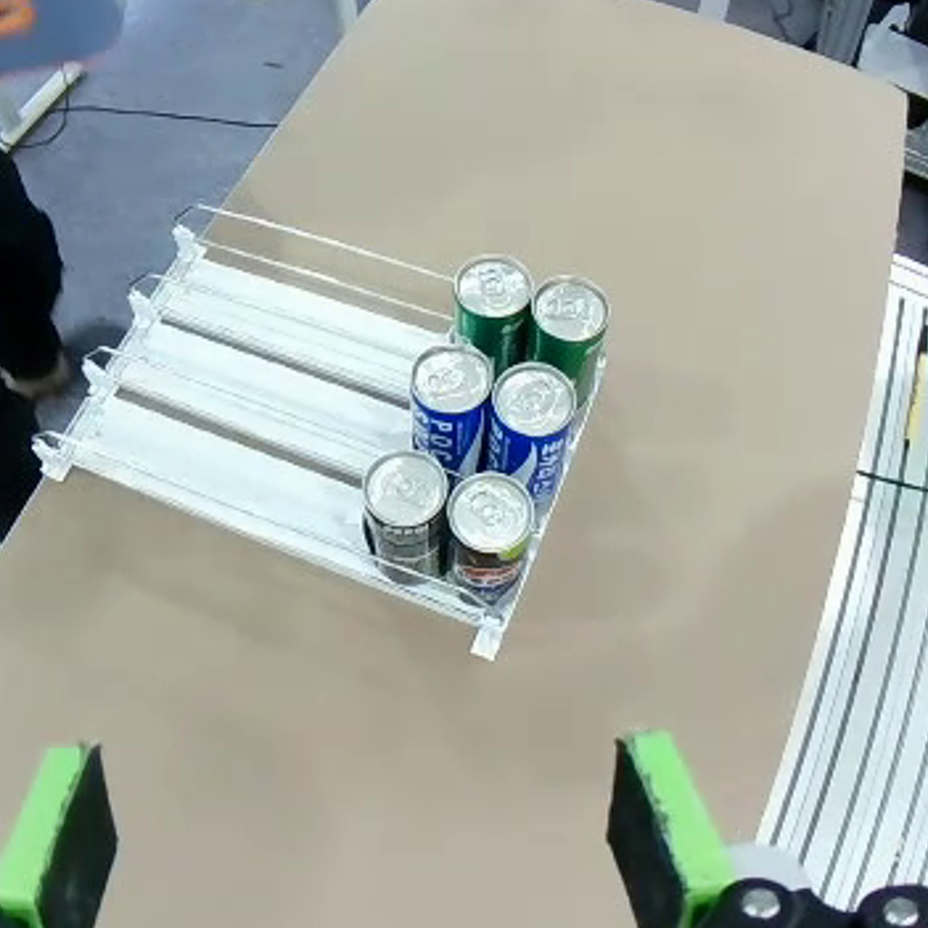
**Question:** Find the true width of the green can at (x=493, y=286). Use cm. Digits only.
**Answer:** 4.7

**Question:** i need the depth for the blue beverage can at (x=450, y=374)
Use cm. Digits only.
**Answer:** 58.5

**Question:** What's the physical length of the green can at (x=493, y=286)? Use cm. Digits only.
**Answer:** 7.4

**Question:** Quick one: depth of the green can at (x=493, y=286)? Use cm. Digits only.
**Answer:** 61.3

